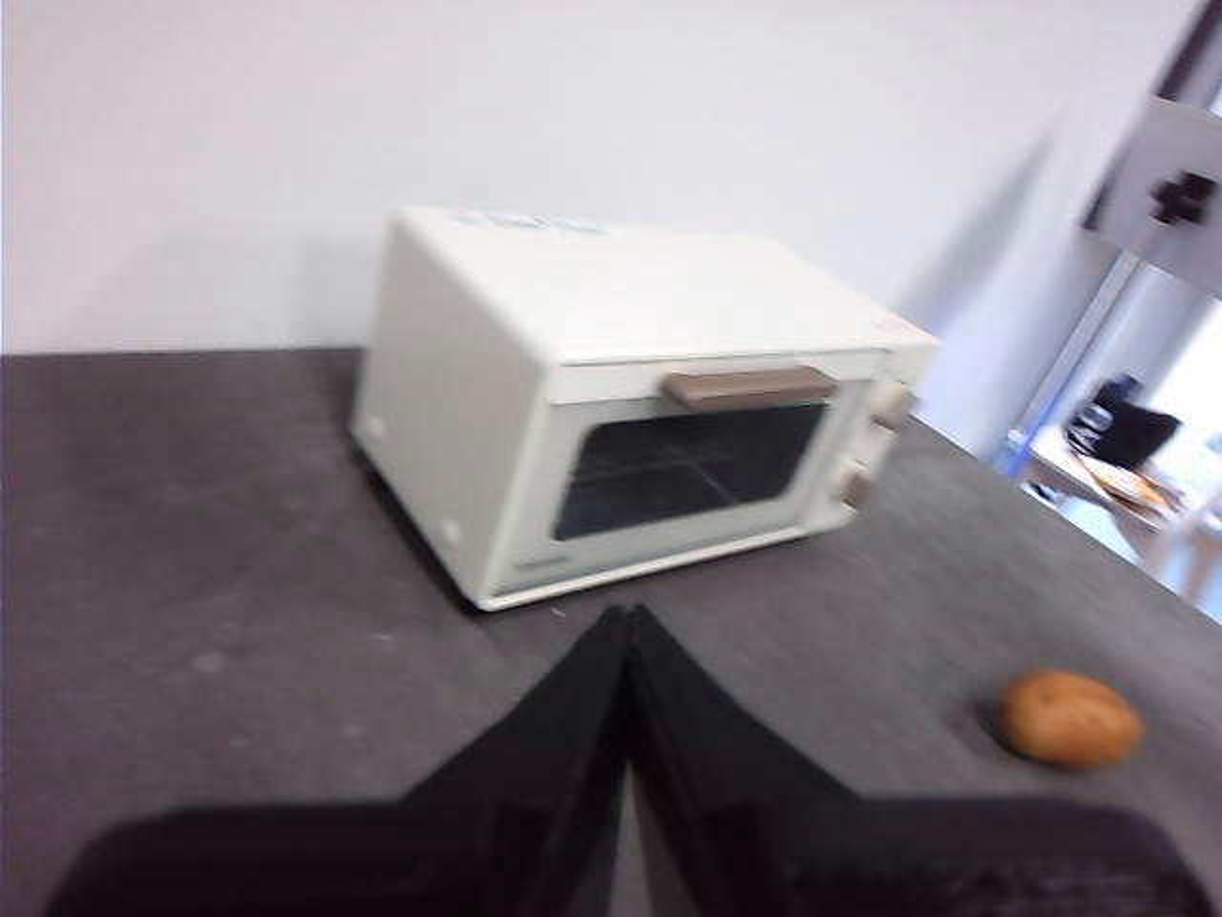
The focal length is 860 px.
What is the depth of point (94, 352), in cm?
68.7
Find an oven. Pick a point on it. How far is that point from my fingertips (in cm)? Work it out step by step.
Where the fingertips would meet: at (632, 667), depth ≈ 12.3 cm
Oven: at (652, 402), depth ≈ 49.9 cm
Forward = object depth − fingertip depth = 49.9 − 12.3 = 37.6 cm
Right of the fingertips ≈ 1.4 cm
Down from the fingertips ≈ -6.3 cm
Total distance = √(forward² + right² + down²) = √(37.6² + 1.4² + (-6.3)²) = 38.1 cm
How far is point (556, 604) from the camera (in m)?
0.591
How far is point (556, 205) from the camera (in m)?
0.861
